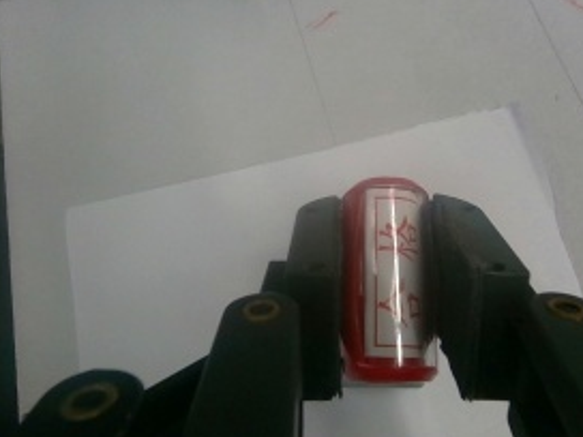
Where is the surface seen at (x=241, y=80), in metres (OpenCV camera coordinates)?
(-0.018, -0.049, 0.169)

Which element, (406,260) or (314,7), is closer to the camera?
(406,260)

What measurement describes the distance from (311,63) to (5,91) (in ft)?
0.354

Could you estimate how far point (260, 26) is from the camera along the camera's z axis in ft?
0.576

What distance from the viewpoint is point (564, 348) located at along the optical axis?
2.29 inches

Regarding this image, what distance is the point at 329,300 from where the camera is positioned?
0.076 m

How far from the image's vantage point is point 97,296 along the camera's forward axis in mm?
146

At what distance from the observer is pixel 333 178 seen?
15.2 cm

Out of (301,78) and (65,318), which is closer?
(65,318)

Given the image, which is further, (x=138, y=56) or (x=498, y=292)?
(x=138, y=56)

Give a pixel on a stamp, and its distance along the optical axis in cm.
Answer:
(386, 279), 8.8 cm

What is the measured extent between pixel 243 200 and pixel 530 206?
0.094 metres

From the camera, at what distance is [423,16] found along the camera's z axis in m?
0.173

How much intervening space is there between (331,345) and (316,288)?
0.010 meters

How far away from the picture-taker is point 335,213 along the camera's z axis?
9.9 centimetres

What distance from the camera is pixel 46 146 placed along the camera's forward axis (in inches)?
6.49

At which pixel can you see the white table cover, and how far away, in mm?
(159, 71), 171 mm

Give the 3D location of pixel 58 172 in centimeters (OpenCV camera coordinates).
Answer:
(-7.6, -1.5, 16.1)

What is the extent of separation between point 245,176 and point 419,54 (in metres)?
0.079
